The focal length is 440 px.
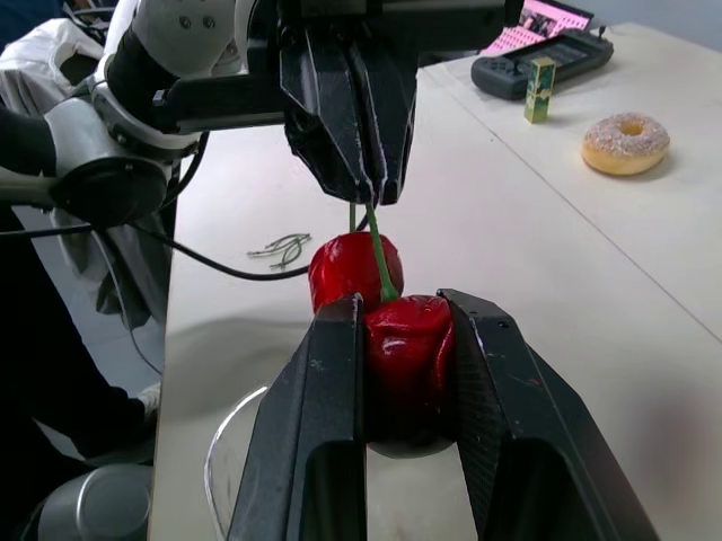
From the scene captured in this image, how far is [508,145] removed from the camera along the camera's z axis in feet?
1.673

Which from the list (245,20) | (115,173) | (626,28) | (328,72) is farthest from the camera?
(626,28)

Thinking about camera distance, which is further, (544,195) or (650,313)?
(544,195)

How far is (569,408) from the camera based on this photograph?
61mm

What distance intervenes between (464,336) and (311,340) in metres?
0.026

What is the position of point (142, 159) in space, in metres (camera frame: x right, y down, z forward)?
(-0.134, -0.069, 0.268)

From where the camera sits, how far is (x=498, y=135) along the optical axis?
528 millimetres

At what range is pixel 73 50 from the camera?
100.3 centimetres

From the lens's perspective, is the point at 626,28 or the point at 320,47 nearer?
the point at 320,47

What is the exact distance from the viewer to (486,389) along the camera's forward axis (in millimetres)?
64

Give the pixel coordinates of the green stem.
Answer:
(378, 254)

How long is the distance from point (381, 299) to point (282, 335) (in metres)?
0.256

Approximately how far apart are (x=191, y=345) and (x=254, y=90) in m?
0.264

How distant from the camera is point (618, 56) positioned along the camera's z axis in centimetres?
64.3

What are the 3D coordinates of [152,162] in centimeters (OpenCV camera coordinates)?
(-13.0, -6.8, 27.4)

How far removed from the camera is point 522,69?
1.891ft

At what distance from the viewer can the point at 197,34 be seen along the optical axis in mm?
211
